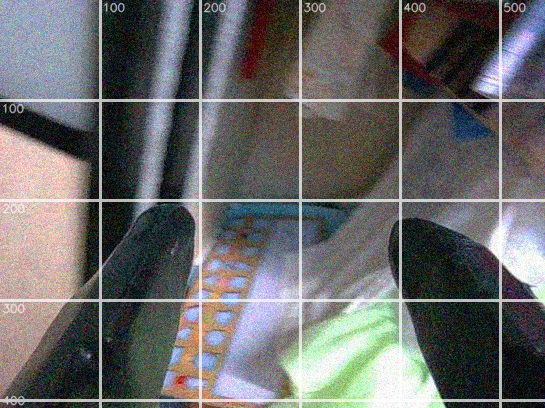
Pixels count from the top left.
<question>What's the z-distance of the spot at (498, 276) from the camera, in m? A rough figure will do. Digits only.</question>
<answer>0.07</answer>
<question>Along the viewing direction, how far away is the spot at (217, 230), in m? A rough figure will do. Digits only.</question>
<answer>0.77</answer>
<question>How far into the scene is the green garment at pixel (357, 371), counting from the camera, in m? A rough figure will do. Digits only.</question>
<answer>0.39</answer>
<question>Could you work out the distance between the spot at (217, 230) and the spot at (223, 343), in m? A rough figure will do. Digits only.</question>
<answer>0.27</answer>
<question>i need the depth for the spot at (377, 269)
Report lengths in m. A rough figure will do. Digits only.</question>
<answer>0.46</answer>
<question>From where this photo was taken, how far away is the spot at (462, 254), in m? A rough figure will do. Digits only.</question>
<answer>0.07</answer>
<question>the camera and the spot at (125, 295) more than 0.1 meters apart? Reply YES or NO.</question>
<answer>NO.</answer>
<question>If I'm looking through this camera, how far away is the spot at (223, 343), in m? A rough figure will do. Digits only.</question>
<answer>0.56</answer>
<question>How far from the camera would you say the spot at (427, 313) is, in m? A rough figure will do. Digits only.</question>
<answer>0.08</answer>
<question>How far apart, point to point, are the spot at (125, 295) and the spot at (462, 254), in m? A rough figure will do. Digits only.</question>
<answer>0.06</answer>
